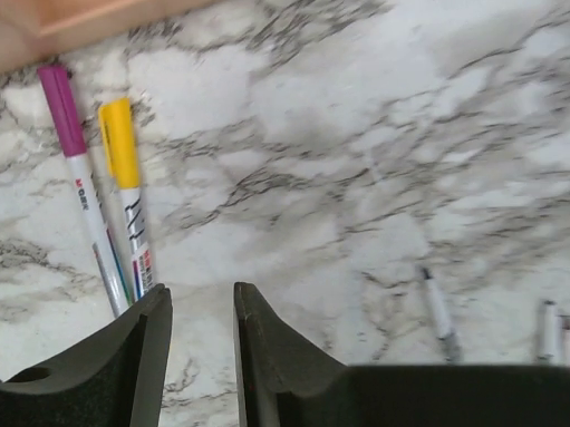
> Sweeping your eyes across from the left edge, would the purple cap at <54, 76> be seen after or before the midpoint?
Before
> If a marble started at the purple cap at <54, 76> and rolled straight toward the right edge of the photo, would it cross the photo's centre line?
Yes
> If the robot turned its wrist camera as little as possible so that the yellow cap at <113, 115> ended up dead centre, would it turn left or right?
Left
